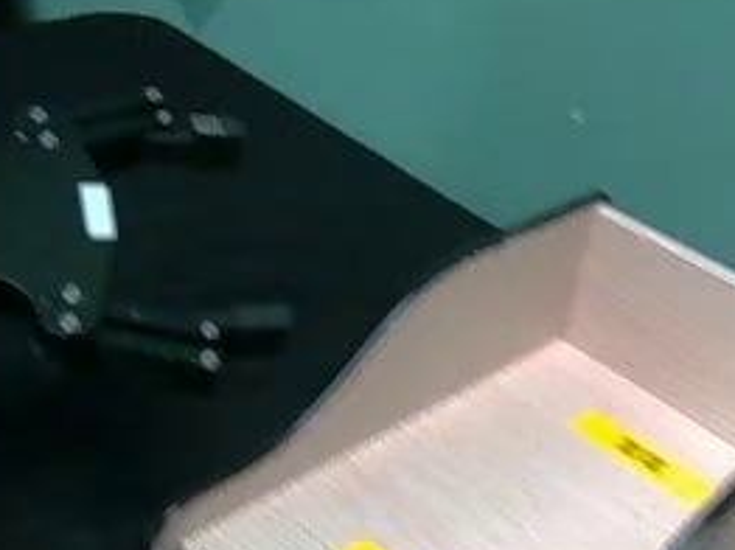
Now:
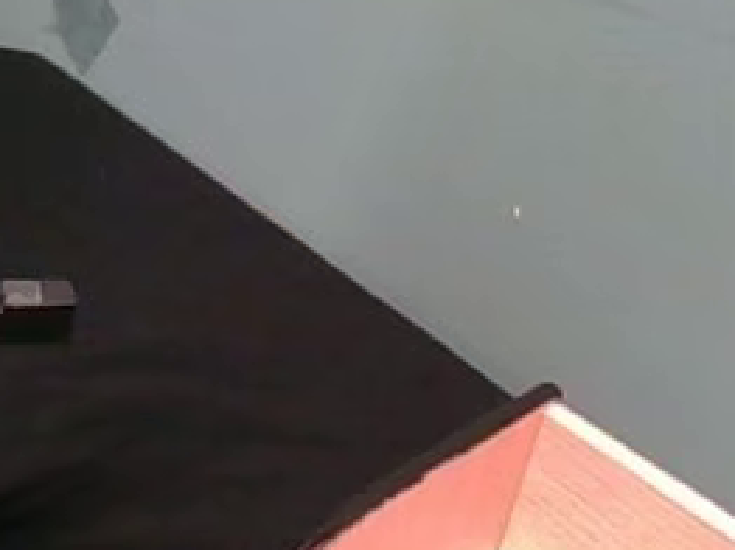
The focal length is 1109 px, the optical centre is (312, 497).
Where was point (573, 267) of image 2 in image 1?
[625, 160]
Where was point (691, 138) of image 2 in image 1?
[720, 39]
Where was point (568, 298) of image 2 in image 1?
[620, 188]
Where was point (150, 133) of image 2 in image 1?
[257, 79]
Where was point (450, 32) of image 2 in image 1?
out of view
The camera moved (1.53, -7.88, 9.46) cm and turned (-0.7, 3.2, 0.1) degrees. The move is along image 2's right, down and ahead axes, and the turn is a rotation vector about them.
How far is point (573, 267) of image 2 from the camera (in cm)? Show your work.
In image 1: (625, 160)
Lens distortion: small
With the camera's turn undone = (625, 160) rotated by (0.7, -3.2, -0.1) degrees = (560, 149)
Disparity in y = 149 - 267 = -118 px
Pixels from centre = 149 - 497 = -348 px
Depth = (focal length * move down - pixels from centre * move ahead) / disparity = (1109 * (-7.88) - (-348) * 9.46) / (-118) = (-8738.92 - (-3292.08)) / (-118) = -5446.84 / (-118) = 46.2 cm
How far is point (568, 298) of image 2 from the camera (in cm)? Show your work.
In image 1: (620, 188)
Lens distortion: small
With the camera's turn undone = (620, 188) rotated by (0.7, -3.2, -0.1) degrees = (555, 177)
Disparity in y = 177 - 298 = -121 px
Pixels from centre = 177 - 497 = -320 px
Depth = (focal length * move down - pixels from centre * move ahead) / disparity = (1109 * (-7.88) - (-320) * 9.46) / (-121) = (-8738.92 - (-3027.2)) / (-121) = -5711.72 / (-121) = 47.2 cm
